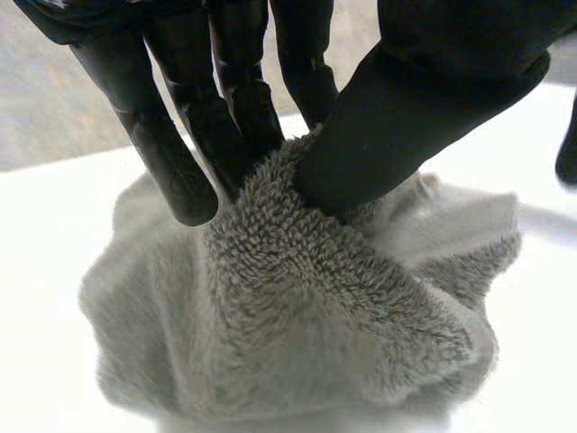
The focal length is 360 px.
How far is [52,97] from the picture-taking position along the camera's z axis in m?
0.629

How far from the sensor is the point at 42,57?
597 millimetres

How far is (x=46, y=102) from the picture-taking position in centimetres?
62.9

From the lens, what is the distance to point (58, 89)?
2.049ft

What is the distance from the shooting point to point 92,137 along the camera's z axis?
67.4 cm

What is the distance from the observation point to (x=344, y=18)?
0.695m

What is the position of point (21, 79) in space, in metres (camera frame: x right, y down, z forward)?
(-0.462, -0.241, 0.605)

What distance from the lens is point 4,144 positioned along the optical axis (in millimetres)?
645

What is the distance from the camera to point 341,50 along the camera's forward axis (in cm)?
72.4

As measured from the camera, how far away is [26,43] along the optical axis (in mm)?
584

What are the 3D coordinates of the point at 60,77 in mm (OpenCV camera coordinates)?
(-402, -250, 616)

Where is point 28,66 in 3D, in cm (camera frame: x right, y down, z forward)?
(-44.5, -26.1, 59.8)
